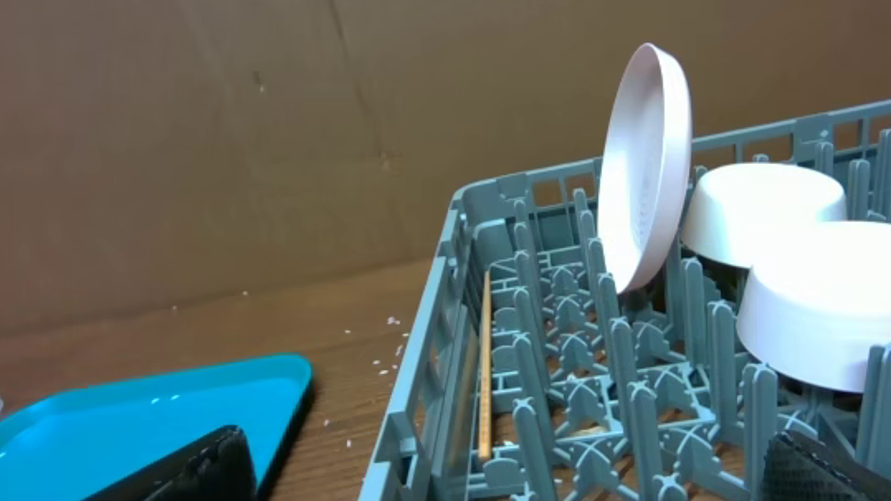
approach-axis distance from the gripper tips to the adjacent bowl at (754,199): 28.3 centimeters
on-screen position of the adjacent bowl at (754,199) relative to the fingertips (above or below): Above
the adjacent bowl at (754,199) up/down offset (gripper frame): Down: 4.3 centimeters
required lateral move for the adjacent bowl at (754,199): Right
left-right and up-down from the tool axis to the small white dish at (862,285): Right: 17.4 centimeters; down: 4.9 centimeters
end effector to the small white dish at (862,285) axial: 16.3 centimeters
